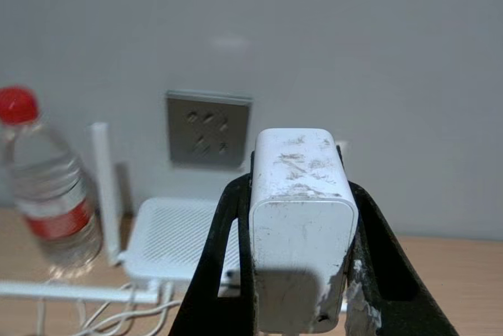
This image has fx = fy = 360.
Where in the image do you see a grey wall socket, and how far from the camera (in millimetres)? 206,129, 404 mm
